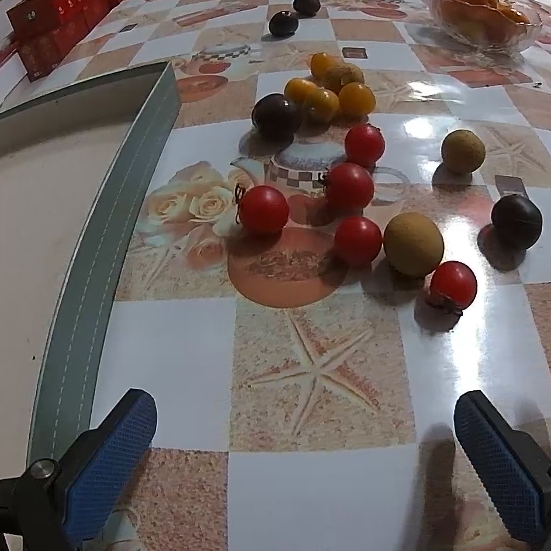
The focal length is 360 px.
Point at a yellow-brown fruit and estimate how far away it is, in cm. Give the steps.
Location: (412, 241)
Opposite edges: (398, 215), (427, 273)
Apparent size = sqrt((427 - 398)^2 + (273 - 215)^2) = 65 px
Actual size: about 2.6 cm
Distance from the camera = focal length * actual size / apparent size = 360 * 2.6 / 65 = 14.4 cm
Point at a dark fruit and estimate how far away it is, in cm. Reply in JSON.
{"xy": [276, 117], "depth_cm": 17.9}
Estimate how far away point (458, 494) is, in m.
0.106
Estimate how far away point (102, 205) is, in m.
0.129
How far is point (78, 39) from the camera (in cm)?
152.2
